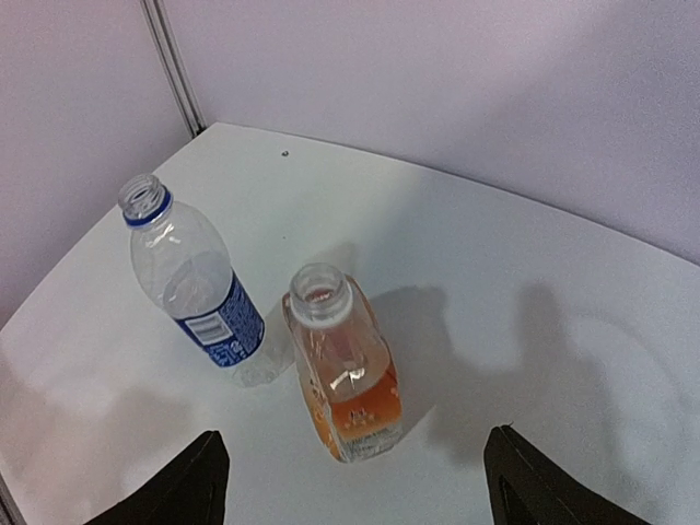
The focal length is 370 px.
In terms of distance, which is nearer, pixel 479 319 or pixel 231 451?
pixel 231 451

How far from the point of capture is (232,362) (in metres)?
0.286

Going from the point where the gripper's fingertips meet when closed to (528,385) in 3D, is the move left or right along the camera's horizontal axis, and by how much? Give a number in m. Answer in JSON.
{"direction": "right", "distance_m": 0.166}

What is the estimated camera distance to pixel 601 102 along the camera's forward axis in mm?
320

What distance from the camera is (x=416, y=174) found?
51.9 centimetres

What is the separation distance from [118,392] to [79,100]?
1.638ft

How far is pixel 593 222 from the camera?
429 mm

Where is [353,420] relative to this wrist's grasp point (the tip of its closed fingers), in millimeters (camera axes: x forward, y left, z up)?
(98, 0, -34)

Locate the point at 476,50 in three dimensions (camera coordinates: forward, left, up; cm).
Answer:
(36.1, -14.1, 23.8)

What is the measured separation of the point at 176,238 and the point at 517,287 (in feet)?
1.116

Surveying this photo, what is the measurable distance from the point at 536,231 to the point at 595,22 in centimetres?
26.0

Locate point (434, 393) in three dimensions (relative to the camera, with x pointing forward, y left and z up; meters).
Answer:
(0.322, -0.076, -0.121)

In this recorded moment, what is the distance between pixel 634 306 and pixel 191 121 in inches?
33.65

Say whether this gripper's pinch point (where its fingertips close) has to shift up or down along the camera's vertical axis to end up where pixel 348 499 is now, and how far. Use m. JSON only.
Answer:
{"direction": "down", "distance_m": 0.146}

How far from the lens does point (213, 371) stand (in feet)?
1.176

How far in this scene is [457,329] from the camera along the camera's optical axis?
36.0 centimetres

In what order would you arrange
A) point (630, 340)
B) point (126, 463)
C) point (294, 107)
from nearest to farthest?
point (126, 463) → point (630, 340) → point (294, 107)

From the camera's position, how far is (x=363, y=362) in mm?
197

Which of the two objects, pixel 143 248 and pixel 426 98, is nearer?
pixel 143 248

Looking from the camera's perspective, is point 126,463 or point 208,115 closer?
point 126,463

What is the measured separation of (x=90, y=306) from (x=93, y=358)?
0.090 m

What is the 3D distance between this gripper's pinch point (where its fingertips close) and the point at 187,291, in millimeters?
165

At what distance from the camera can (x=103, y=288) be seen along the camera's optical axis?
45.0 centimetres

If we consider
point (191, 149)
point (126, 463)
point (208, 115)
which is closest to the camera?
point (126, 463)

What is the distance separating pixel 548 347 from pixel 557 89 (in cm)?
27.9

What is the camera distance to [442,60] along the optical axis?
39.3 centimetres

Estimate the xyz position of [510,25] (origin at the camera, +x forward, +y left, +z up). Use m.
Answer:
(0.318, -0.168, 0.250)
